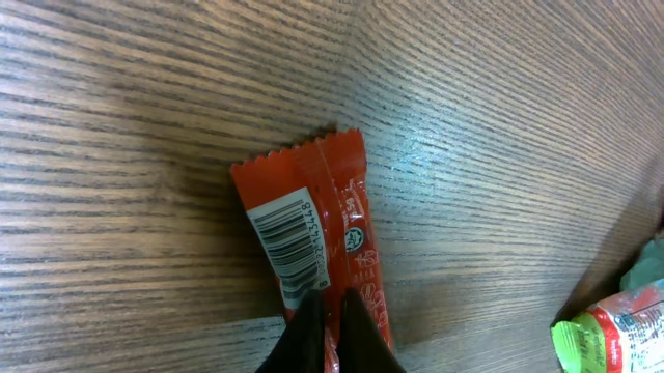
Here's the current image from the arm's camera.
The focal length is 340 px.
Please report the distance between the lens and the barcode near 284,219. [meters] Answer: 0.08 meters
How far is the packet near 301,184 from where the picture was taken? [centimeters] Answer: 8 centimeters
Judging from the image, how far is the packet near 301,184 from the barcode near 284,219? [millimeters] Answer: 10 millimeters
